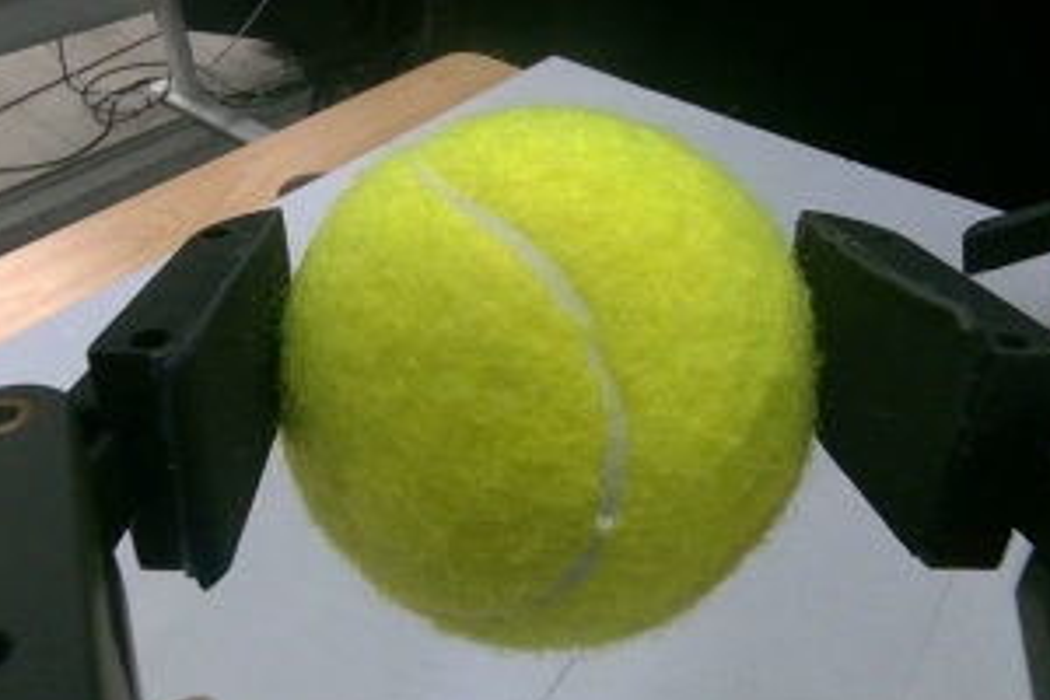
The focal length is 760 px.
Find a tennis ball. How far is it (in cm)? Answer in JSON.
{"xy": [547, 337], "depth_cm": 8.0}
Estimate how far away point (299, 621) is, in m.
0.263
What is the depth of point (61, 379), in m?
0.343
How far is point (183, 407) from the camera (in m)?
0.076
